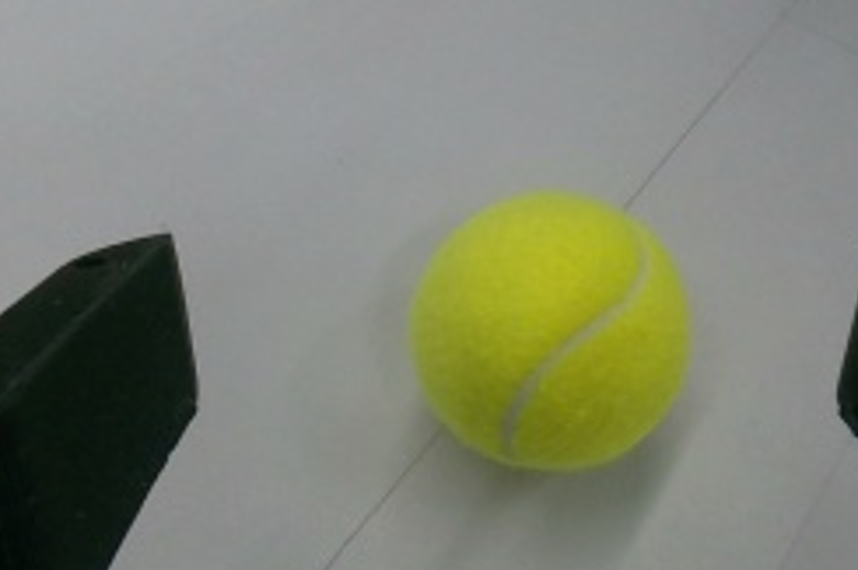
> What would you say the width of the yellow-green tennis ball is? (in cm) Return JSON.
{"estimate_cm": 6.2}
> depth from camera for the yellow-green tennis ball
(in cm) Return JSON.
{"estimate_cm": 15.6}
